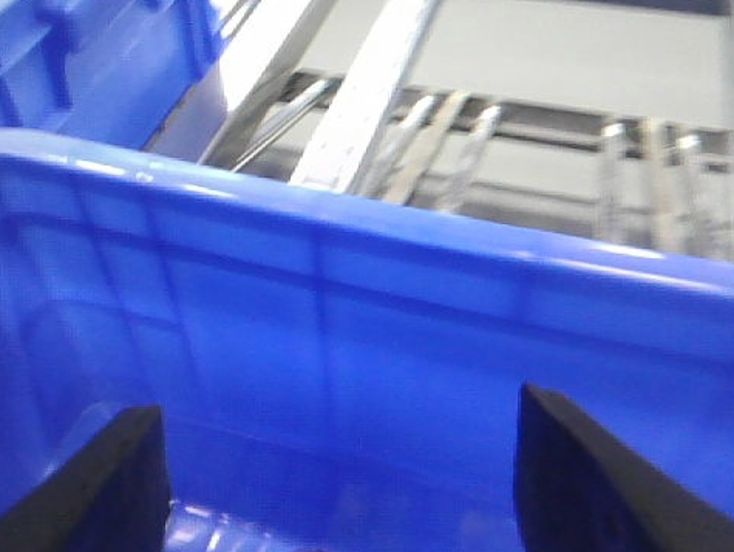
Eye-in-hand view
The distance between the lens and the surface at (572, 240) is 227 mm.
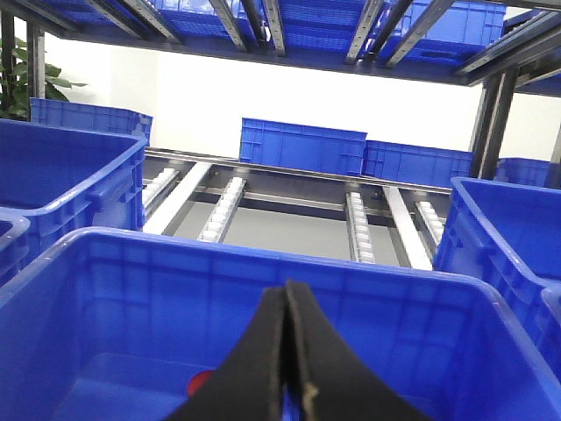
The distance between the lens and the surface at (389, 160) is 1531 mm.
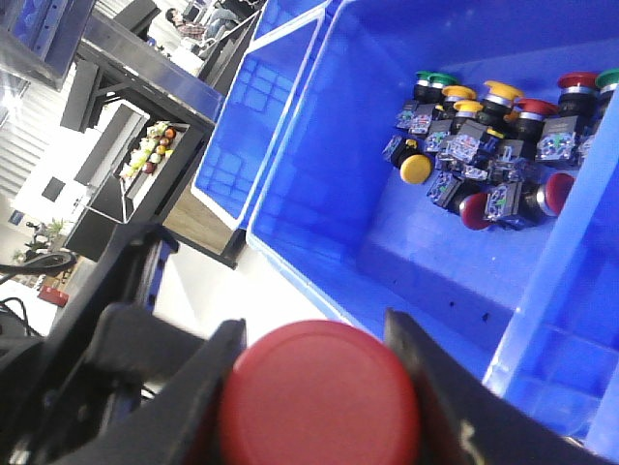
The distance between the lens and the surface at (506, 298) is 427 mm.
